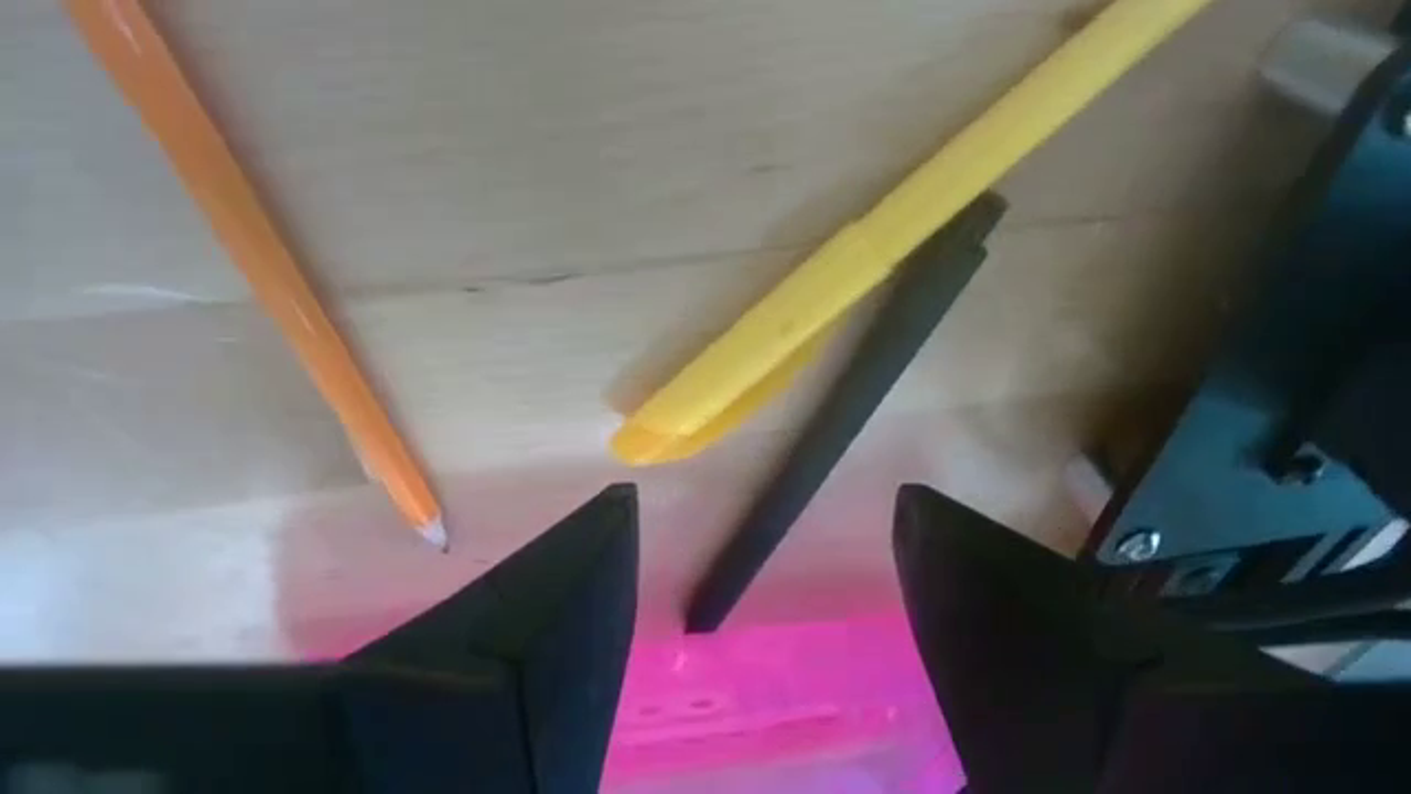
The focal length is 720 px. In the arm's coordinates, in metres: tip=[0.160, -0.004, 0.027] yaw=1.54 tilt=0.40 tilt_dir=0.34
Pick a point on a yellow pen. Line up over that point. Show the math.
Yellow pen: pixel (746, 367)
Spot straight below the gripper: (730, 367)
Error right in the picture ≈ 0.003 m
Error up in the picture ≈ 0.000 m
Picture right, in the arm's axes = (cos(yaw), sin(yaw)) = (cos(1.54), sin(1.54)) = (0.031, 1.000)
Picture up, in the arm's axes = (-sin(yaw), cos(yaw)) = (-1.000, 0.031)
Move = error right × picture right + error up × picture up = 0.003 × (0.031, 1.000) + 0.000 × (-1.000, 0.031) = (0.000, 0.003) m
Target = tip + move = (0.160, -0.004) + (0.000, 0.003) = (0.160, -0.001) m
Length of the move = √(0.000² + 0.003²) = 0.003 m
Lined up already (within 0.02 m)? 0.003 < 0.02, so yes
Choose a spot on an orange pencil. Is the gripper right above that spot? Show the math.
Orange pencil: pixel (124, 43)
Spot straight below the gripper: (730, 367)
Error right in the picture ≈ -0.079 m
Error up in the picture ≈ 0.060 m
Picture right, in the arm's axes = (cos(yaw), sin(yaw)) = (cos(1.54), sin(1.54)) = (0.031, 1.000)
Picture up, in the arm's axes = (-sin(yaw), cos(yaw)) = (-1.000, 0.031)
Move = error right × picture right + error up × picture up = -0.079 × (0.031, 1.000) + 0.060 × (-1.000, 0.031) = (-0.062, -0.077) m
Target = tip + move = (0.160, -0.004) + (-0.062, -0.077) = (0.098, -0.081) m
Length of the move = √((-0.062)² + (-0.077)²) = 0.099 m
Lined up (within 0.02 m)? 0.099 ≥ 0.02, so no
